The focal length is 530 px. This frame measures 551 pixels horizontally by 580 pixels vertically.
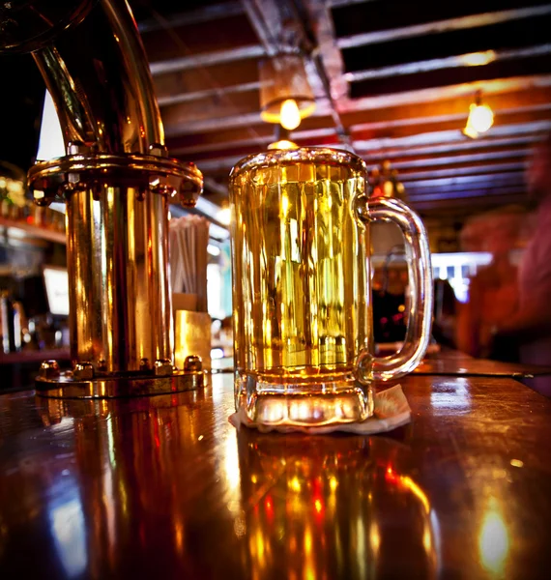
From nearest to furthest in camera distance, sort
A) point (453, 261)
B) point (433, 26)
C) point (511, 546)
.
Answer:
point (511, 546)
point (433, 26)
point (453, 261)

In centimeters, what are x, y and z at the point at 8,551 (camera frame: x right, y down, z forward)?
(-11, 11, 22)

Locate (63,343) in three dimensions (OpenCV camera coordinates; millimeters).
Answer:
(-2005, 507, 5035)

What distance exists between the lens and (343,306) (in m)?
0.52

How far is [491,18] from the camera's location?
3.39 m

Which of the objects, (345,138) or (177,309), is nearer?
(177,309)

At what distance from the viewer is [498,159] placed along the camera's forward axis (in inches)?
256

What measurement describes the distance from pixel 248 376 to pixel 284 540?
28 centimetres

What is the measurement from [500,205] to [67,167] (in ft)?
30.5

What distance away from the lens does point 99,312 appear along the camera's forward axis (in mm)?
758

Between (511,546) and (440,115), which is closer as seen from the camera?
(511,546)

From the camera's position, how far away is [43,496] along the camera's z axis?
294 mm

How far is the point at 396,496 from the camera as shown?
28 cm

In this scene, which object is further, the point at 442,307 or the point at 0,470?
the point at 442,307

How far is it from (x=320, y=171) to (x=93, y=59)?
1.61 ft

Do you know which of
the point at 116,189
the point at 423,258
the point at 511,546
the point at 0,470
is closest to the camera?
the point at 511,546

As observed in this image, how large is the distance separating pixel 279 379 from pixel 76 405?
29 centimetres

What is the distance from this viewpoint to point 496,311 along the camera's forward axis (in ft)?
10.0

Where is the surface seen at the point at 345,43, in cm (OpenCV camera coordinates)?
(47, -165, 356)

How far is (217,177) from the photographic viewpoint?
678 cm

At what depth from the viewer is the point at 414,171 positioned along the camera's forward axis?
680 cm

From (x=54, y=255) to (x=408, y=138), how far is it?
12.9 ft

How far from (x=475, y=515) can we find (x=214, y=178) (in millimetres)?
6754
